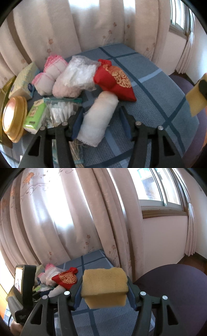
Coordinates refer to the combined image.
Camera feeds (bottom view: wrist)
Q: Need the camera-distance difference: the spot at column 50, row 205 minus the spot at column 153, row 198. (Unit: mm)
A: -252mm
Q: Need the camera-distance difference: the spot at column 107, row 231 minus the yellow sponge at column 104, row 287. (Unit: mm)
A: 189mm
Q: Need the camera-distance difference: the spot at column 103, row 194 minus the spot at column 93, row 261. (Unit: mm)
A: -133mm
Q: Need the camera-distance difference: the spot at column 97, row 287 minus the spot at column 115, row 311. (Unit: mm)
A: -43mm
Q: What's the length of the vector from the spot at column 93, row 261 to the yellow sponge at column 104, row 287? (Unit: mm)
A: 255mm
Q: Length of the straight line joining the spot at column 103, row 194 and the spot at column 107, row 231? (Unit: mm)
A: 142mm
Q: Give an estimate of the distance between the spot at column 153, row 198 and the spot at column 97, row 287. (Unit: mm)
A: 907mm
